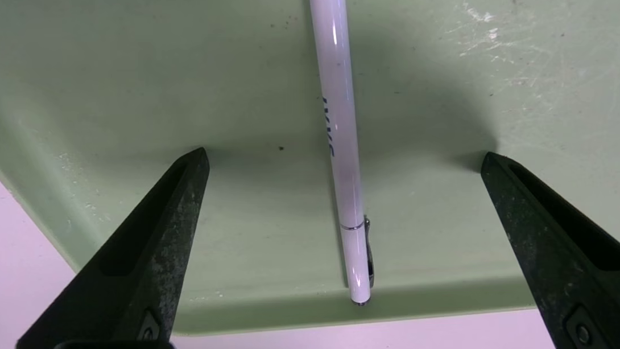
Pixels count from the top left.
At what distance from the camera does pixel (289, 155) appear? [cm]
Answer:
12.7 cm
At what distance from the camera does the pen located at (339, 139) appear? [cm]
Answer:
11.8 cm
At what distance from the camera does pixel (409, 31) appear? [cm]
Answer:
10.3 cm
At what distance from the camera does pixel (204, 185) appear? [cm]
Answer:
12.3 cm
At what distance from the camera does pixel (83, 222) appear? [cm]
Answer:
14.6 cm
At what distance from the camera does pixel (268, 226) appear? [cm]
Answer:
14.6 cm
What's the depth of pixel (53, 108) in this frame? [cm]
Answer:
11.8 cm
